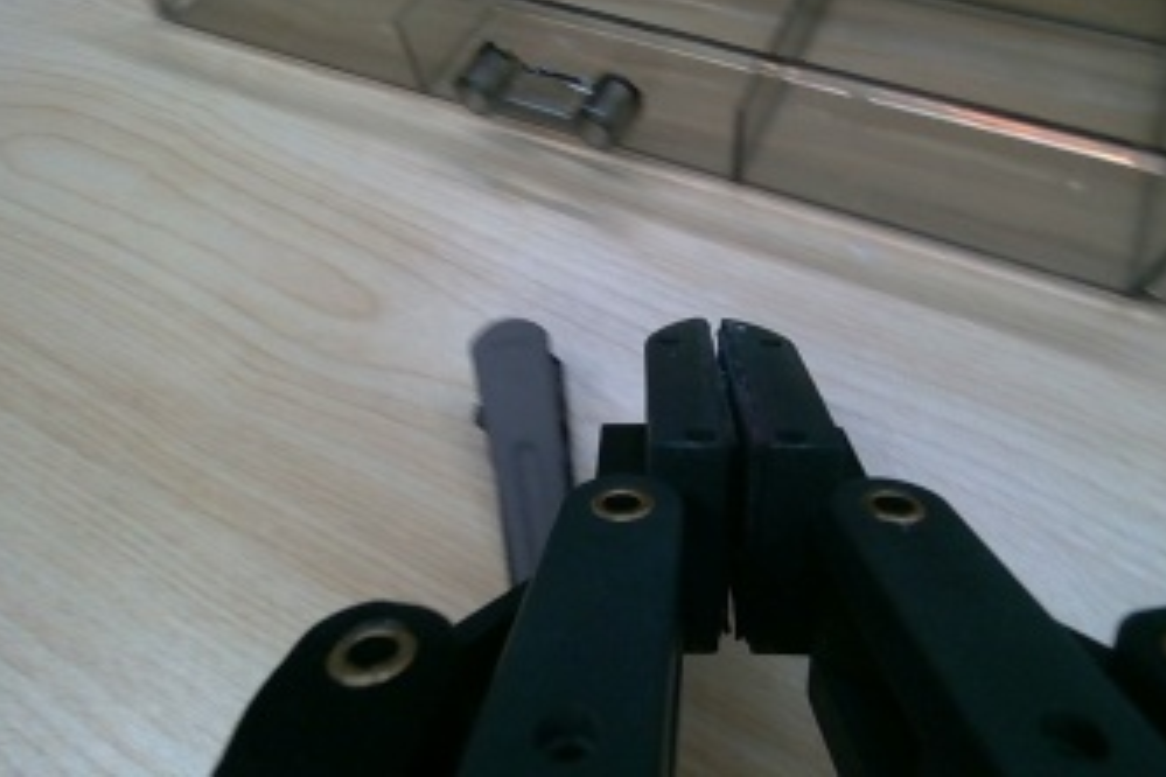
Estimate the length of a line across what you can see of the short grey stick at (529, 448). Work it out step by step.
Actual size ≈ 1.1 cm
Edge pixels: (491, 453), (567, 445)
Apparent size = √((567 - 491)² + (453 - 445)²) = 76 px
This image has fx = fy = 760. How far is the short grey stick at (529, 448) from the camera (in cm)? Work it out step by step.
Distance from the camera = focal length × actual size / apparent size = 760 × 1.1 / 76 = 11.0 cm
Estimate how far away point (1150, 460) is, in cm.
11.4
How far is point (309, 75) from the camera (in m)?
0.170
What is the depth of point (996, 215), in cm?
12.9
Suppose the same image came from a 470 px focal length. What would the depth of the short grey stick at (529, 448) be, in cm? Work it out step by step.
Distance from the camera = focal length × actual size / apparent size = 470 × 1.1 / 76 = 6.8 cm
